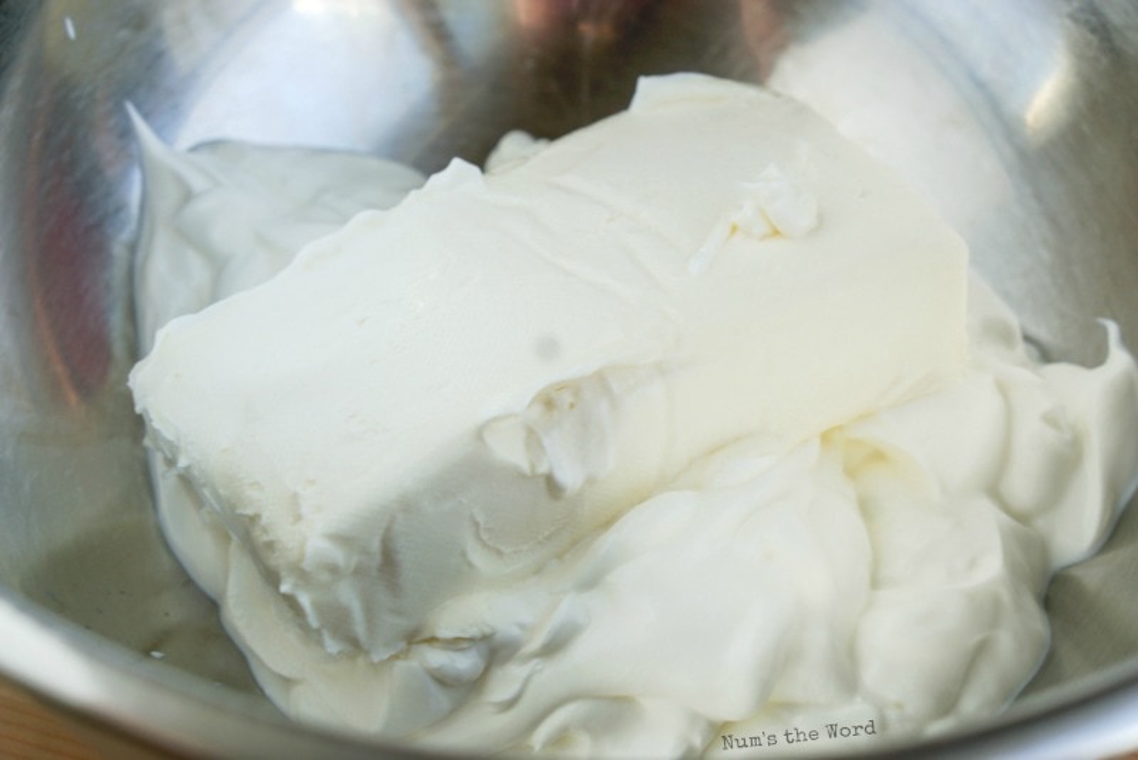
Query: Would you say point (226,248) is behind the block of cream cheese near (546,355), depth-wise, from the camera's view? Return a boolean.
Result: true
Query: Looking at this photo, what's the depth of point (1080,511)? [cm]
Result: Maybe 24.0cm.
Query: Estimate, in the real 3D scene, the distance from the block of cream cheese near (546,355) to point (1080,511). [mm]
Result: The distance is about 77mm.
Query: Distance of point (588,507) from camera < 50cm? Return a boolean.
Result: true
